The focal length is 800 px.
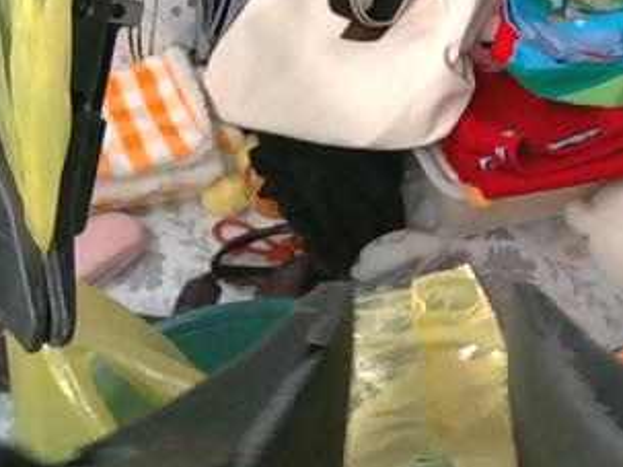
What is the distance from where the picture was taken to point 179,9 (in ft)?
2.920

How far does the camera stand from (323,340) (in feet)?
0.375

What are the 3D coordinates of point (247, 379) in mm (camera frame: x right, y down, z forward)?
(-7, 17, 99)

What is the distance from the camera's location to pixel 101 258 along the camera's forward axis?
2.573 ft

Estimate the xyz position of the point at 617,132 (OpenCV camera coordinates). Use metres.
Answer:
(0.303, -0.100, 0.756)

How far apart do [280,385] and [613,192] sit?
0.742m

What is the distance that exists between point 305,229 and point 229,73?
20.1 cm

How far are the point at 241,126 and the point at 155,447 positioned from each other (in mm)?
780

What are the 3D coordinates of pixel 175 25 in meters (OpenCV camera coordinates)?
(-0.147, -0.230, 0.903)

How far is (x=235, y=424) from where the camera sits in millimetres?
85

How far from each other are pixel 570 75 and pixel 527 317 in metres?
0.701

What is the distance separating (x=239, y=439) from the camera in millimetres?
80

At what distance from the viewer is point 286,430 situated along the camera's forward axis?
8.8cm

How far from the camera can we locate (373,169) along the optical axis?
80.0cm

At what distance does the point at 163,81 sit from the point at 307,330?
77.7cm

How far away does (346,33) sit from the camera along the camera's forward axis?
0.830 metres

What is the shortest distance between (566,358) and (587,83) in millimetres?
730

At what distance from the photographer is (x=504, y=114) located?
757mm
